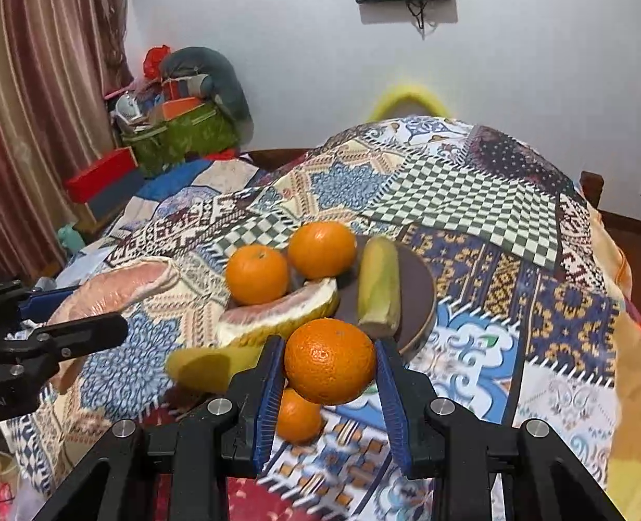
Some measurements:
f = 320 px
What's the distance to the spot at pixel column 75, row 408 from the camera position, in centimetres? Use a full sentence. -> The spot at pixel column 75, row 408 lies at roughly 21.2 cm from the camera.
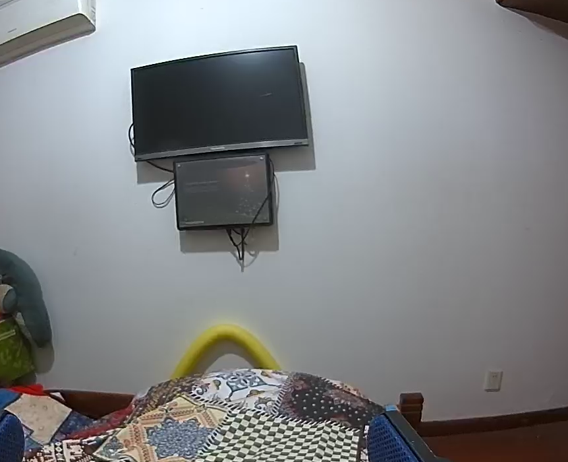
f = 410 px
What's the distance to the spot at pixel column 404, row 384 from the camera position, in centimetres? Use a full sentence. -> The spot at pixel column 404, row 384 lies at roughly 166.7 cm from the camera.
